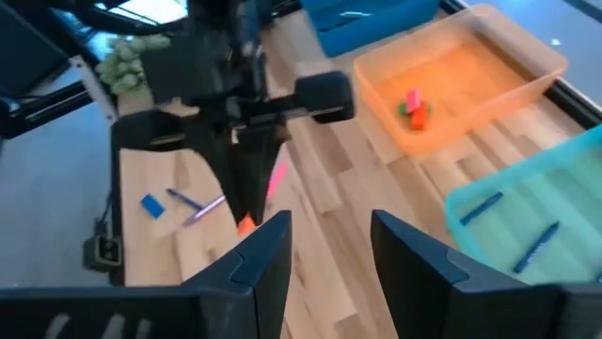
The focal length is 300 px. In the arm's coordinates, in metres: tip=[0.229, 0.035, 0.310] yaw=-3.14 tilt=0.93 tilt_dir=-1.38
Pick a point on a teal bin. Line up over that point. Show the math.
Teal bin: at (527, 236)
Going straight down, the gripper lands at: (379, 315)
Gap right in the image ~ 0.197 m
Gap up in the image ~ 0.087 m
Image right, in the arm's axes = (cos(yaw), sin(yaw)) = (cos(-3.14), sin(-3.14)) = (-1.000, -0.002)
Image up, in the arm's axes = (-sin(yaw), cos(yaw)) = (0.002, -1.000)
Move = gap right * image right + gap up * image up = 0.197 * (-1.000, -0.002) + 0.087 * (0.002, -1.000) = (-0.197, -0.087) m
New position = tip + move = (0.229, 0.035) + (-0.197, -0.087) = (0.032, -0.052) m
Distance to move = sqrt((-0.197)**2 + (-0.087)**2) = 0.215 m
Lined up to begin with (within 0.02 m)? 0.215 >= 0.02, so no
